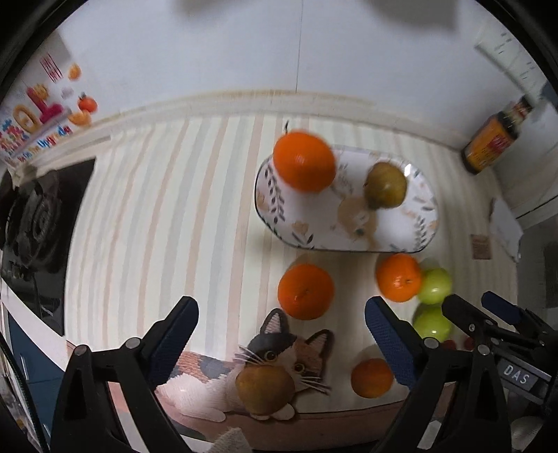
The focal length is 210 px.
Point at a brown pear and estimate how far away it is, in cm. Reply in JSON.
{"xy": [385, 186], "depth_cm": 24.5}
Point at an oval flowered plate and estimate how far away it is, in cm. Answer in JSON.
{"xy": [401, 229], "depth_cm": 28.6}
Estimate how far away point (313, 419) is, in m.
0.22
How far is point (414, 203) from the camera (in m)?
0.30
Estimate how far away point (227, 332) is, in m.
0.26
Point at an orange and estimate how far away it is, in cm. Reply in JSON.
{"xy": [303, 160], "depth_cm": 23.9}
